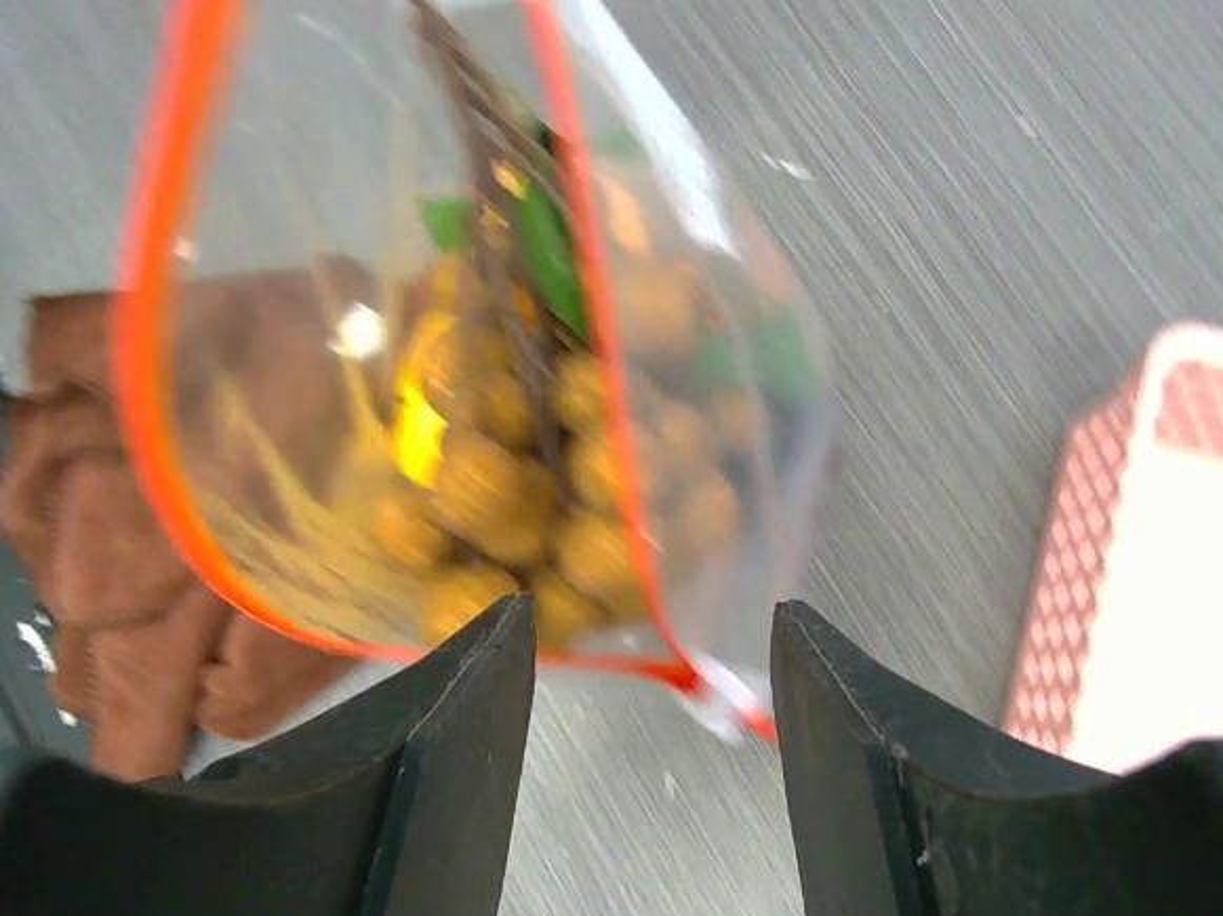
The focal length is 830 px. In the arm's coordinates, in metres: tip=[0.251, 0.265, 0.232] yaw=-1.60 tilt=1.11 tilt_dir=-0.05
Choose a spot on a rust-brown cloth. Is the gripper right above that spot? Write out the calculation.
Rust-brown cloth: pixel (161, 662)
Spot straight below the gripper: (636, 672)
Offset right in the image ≈ -0.186 m
Offset up in the image ≈ 0.002 m
Image right, in the arm's axes = (cos(yaw), sin(yaw)) = (cos(-1.60), sin(-1.60)) = (-0.029, -1.000)
Image up, in the arm's axes = (-sin(yaw), cos(yaw)) = (1.000, -0.029)
Move = offset right × image right + offset up × image up = -0.186 × (-0.029, -1.000) + 0.002 × (1.000, -0.029) = (0.007, 0.186) m
New position = tip + move = (0.251, 0.265) + (0.007, 0.186) = (0.258, 0.451) m
Distance to move = √(0.007² + 0.186²) = 0.186 m
Lined up (within 0.02 m)? 0.186 ≥ 0.02, so no
